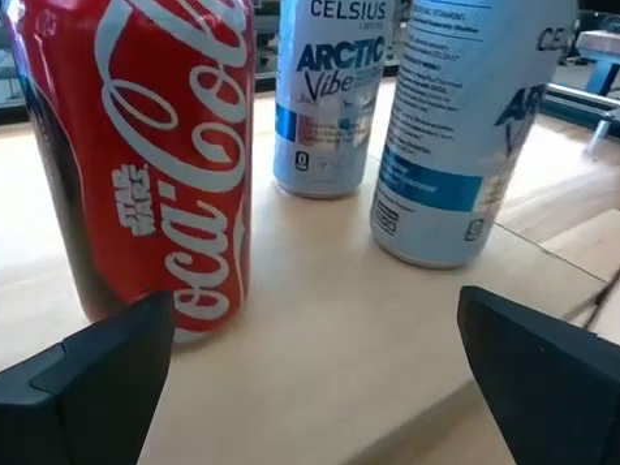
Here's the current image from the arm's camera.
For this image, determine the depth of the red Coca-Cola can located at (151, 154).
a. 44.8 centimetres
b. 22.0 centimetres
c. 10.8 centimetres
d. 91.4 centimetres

c

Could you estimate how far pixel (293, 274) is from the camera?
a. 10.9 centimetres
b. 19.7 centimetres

b

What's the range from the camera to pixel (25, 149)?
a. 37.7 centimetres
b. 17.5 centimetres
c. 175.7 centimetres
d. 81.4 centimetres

a

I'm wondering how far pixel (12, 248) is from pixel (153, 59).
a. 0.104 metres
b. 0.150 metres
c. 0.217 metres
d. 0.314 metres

b

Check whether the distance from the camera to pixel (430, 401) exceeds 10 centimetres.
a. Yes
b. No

a

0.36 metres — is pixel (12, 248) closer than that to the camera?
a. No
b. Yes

b

